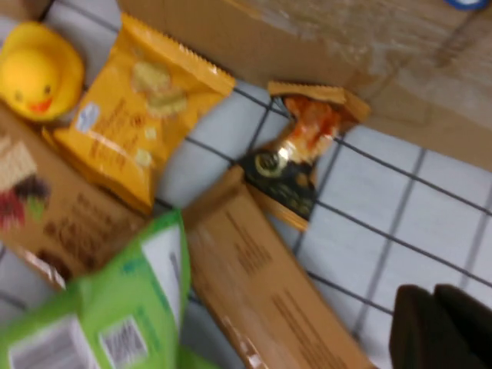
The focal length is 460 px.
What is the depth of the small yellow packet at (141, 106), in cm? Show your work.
Actual span ≈ 9.0 cm
Edge pixels: (94, 183), (181, 45)
Apparent span = √((181 - 94)² + (183 - 45)²) = 163 px
Depth = focal length · actual span / apparent span = 460 · 9.0 / 163 = 25.4 cm
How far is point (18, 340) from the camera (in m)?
0.188
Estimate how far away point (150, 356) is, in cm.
18.5
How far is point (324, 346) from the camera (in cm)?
24.3
